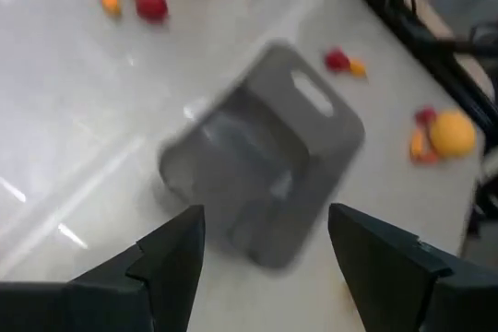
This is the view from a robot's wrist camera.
Is the red berry located at column 337, row 59 leftwards compared to the claw? Yes or no?
Answer: no
What forward distance along the tool axis separates the fingertips from the red berry located at column 337, row 59? Round it.
Answer: About 36 cm along the axis.
In camera terms, does the TCP go up or down to point at the red berry located at column 337, row 59?
Answer: Head up to aim at the red berry located at column 337, row 59.
